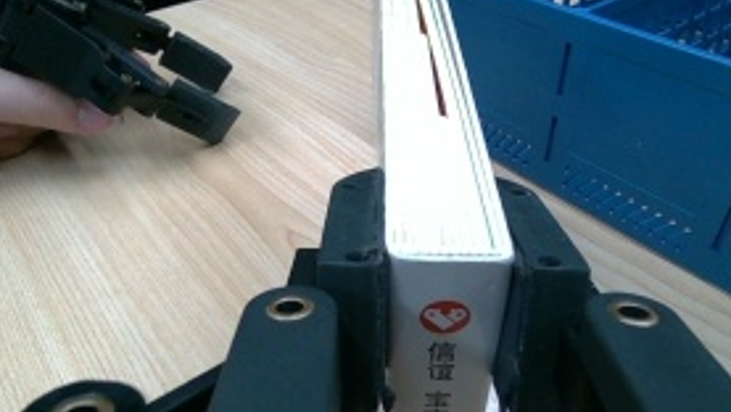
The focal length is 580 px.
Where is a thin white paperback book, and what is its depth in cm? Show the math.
Position in the image: (449, 252)
Edge pixels: (385, 220), (504, 216)
Apparent span = √((504 − 385)² + (220 − 216)²) = 119 px
Actual span ≈ 1.7 cm
Depth = focal length × actual span / apparent span = 580 × 1.7 / 119 = 8.3 cm
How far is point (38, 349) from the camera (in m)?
0.221
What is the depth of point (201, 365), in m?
0.212
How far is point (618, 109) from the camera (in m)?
0.234
